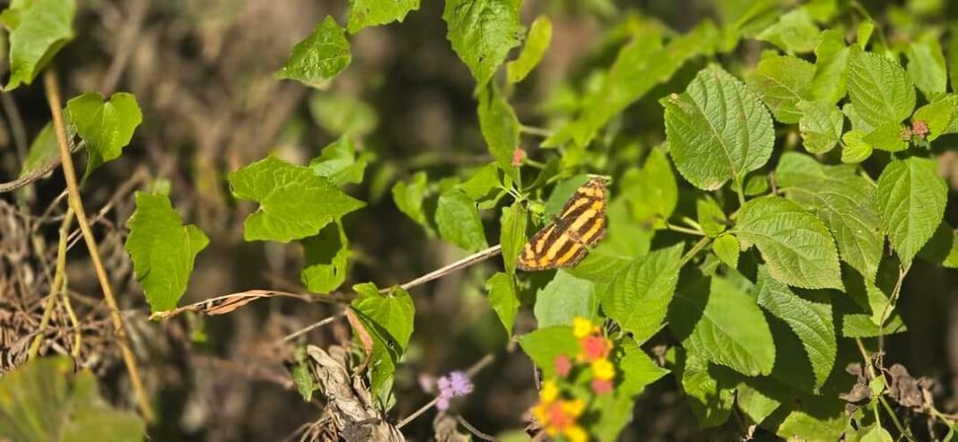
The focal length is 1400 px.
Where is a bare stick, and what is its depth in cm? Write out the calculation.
Location: (92, 247)
Edge pixels: (46, 72), (150, 422)
Size in pixels = sqrt((150 - 46)^2 + (422 - 72)^2) = 365 px
Actual size ≈ 13.2 cm
Depth = focal length * actual size / size in pixels = 1400 * 13.2 / 365 = 50.6 cm
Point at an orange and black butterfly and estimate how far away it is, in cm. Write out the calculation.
Location: (569, 230)
Edge pixels: (532, 270), (605, 179)
Size in pixels = sqrt((605 - 532)^2 + (270 - 179)^2) = 117 px
Actual size ≈ 4.0 cm
Depth = focal length * actual size / size in pixels = 1400 * 4.0 / 117 = 47.9 cm
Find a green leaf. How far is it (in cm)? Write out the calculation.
Location: (287, 200)
Edge pixels: (231, 189), (365, 204)
Size in pixels = sqrt((365 - 231)^2 + (204 - 189)^2) = 135 px
Actual size ≈ 4.6 cm
Depth = focal length * actual size / size in pixels = 1400 * 4.6 / 135 = 47.7 cm
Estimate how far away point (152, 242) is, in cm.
48.3
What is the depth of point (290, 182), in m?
0.485
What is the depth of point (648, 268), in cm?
47.6
